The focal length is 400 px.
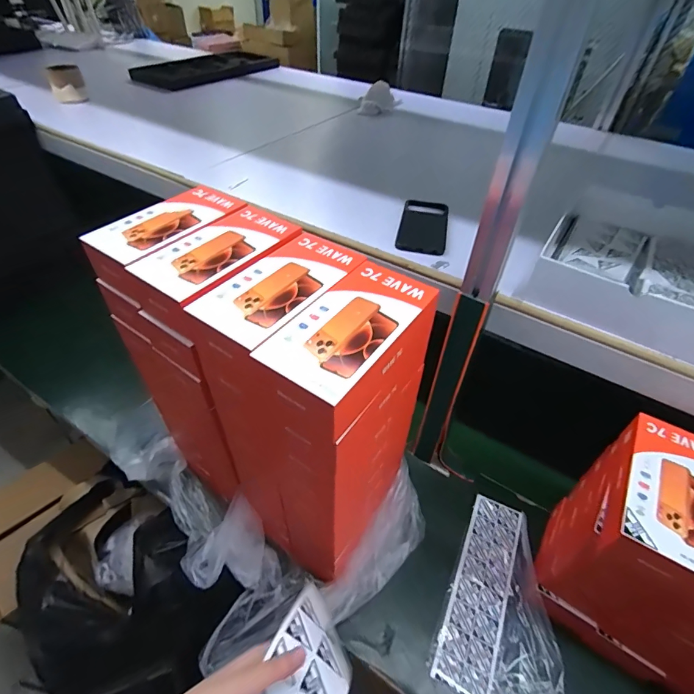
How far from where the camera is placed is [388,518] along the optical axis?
0.659m

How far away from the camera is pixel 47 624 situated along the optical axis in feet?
2.582

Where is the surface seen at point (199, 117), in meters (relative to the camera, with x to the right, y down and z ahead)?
(-0.514, -0.801, 1.405)

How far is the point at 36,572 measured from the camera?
872 millimetres

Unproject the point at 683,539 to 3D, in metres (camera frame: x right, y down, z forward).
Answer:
(0.343, 0.196, 0.411)

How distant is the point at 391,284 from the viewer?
41.7 cm

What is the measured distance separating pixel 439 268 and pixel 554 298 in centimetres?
16.3

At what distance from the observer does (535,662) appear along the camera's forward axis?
604mm

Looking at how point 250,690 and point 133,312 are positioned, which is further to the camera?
point 133,312

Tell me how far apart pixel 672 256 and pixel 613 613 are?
53.6 centimetres

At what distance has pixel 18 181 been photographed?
979 mm

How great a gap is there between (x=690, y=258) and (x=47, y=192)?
1365 millimetres

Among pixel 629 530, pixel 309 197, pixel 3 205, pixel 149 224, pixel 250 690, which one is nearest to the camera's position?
pixel 250 690

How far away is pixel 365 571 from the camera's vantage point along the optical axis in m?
0.662

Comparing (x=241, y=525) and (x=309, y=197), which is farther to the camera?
(x=309, y=197)

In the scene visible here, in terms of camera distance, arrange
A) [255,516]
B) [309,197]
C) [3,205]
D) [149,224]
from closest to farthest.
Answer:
[149,224], [255,516], [309,197], [3,205]

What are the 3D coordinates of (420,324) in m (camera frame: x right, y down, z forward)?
(0.072, -0.022, 0.396)

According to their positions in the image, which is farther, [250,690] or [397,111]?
[397,111]

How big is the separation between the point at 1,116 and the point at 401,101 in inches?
41.00

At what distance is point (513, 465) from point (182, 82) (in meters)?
1.502

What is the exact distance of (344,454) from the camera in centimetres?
37.5

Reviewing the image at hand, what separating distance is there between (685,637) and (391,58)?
2.463m

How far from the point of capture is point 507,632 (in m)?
0.633
